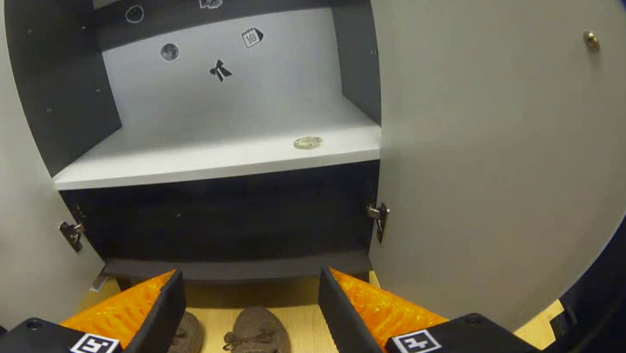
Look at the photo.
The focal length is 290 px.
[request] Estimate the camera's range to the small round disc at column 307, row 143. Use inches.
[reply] 12.8
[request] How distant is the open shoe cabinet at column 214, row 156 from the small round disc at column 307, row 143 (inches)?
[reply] 4.5
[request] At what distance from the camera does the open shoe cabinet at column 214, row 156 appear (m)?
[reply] 0.312
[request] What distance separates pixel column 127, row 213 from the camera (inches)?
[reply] 18.8
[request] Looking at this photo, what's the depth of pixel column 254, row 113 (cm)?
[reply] 48.0
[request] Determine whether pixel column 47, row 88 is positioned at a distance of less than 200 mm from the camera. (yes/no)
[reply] No
